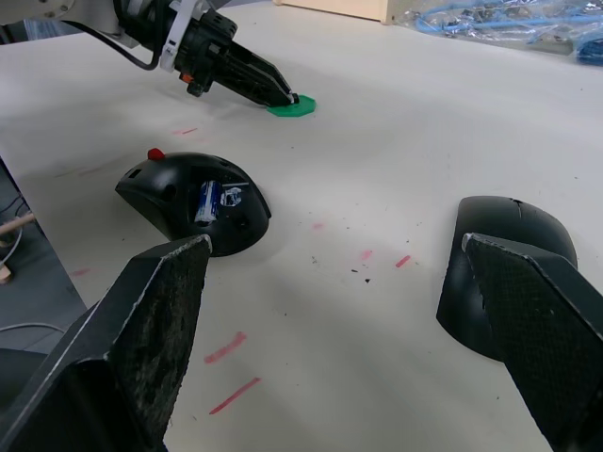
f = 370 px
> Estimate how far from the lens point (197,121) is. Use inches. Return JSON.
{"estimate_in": 13.1}
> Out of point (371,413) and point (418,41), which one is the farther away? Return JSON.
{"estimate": "point (418,41)"}
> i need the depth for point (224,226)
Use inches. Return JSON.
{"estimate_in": 7.8}
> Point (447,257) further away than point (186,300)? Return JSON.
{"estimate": true}
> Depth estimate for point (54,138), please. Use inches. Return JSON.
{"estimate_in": 12.4}
